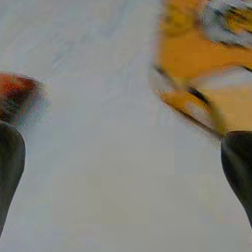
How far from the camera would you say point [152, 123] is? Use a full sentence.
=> The camera sees point [152, 123] at a depth of 30.1 centimetres.
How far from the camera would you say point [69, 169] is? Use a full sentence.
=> The camera sees point [69, 169] at a depth of 25.4 centimetres.
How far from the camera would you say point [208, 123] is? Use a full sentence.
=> The camera sees point [208, 123] at a depth of 29.6 centimetres.
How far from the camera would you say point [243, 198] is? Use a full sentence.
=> The camera sees point [243, 198] at a depth of 9.6 centimetres.
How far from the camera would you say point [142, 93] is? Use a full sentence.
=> The camera sees point [142, 93] at a depth of 33.7 centimetres.
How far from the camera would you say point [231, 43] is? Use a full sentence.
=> The camera sees point [231, 43] at a depth of 42.0 centimetres.
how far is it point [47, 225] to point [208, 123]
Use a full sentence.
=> The distance from point [47, 225] to point [208, 123] is 17.1 centimetres.
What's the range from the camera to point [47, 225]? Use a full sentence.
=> The distance from the camera to point [47, 225] is 21.8 centimetres.
